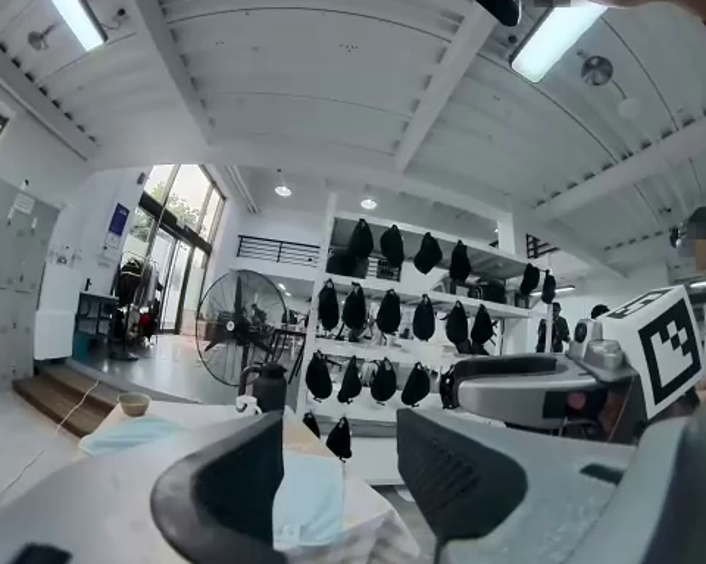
The towel at (308, 503) is how far from point (500, 191), in m?
Answer: roughly 3.17 m
Tell me if point (177, 392) is beyond 3.8 m from the camera.
Answer: No
What distance separates the towel at (308, 503) from the camera, in m?
Answer: The towel at (308, 503) sits about 0.34 m away.
What distance separates point (528, 219) from the camera, in m?
Answer: The camera is 2.36 m from point (528, 219).
What is the direct line distance between point (191, 137) and point (502, 196), in m?
Answer: Estimated: 3.57 m.
